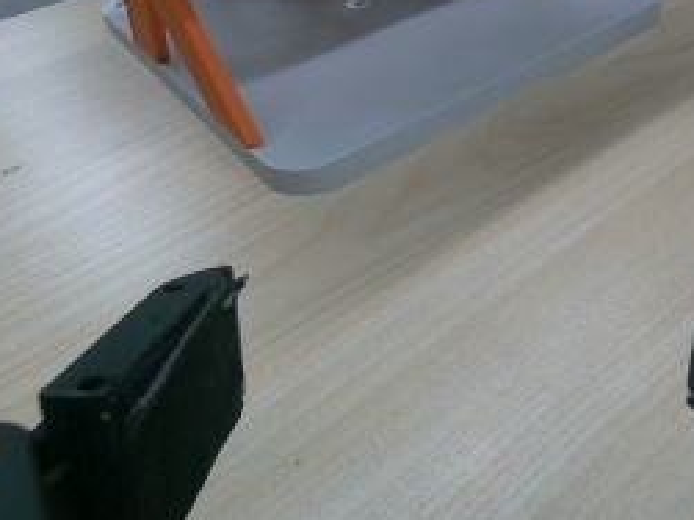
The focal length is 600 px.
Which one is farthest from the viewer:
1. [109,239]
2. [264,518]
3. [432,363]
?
[109,239]

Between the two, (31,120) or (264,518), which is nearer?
(264,518)

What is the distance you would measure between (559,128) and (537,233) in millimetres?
67

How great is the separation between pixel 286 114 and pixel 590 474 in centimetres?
19.1

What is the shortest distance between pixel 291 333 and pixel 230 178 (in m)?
0.090

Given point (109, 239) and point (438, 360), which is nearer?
point (438, 360)

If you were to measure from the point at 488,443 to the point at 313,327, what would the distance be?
6.5cm

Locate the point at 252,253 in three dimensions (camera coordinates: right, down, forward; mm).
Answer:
(-32, -2, 218)

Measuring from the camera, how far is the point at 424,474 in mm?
149

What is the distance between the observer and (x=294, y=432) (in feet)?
0.539

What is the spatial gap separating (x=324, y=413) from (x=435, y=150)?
0.125 meters

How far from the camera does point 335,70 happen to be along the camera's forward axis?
0.290 metres

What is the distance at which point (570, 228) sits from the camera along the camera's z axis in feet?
0.664

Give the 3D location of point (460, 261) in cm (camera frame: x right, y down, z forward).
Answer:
(3.8, 0.0, 19.9)

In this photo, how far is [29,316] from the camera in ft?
0.697

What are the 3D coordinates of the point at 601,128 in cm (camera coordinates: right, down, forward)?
(10.7, -5.5, 24.1)

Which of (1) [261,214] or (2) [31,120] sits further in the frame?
(2) [31,120]

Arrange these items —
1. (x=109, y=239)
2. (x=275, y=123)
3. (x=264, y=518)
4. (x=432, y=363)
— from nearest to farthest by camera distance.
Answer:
(x=264, y=518), (x=432, y=363), (x=109, y=239), (x=275, y=123)

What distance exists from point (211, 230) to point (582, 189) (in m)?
0.139

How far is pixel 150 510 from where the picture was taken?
0.072m

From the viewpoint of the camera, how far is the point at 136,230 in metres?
0.237

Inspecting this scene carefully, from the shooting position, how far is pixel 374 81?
0.910 feet

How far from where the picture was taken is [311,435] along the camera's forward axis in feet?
0.535
